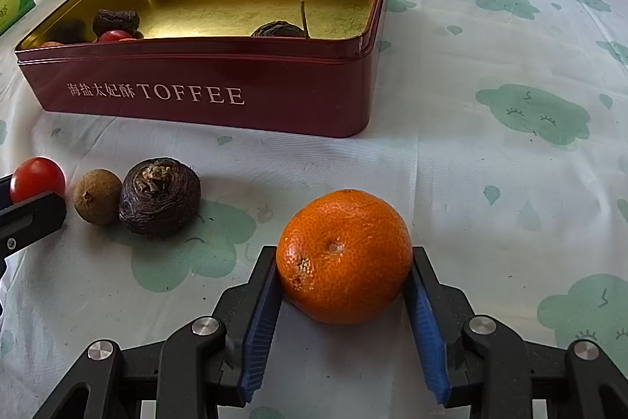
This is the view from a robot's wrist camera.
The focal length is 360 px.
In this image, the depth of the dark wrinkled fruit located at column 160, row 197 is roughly 127 millimetres.
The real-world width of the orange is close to 40 millimetres.
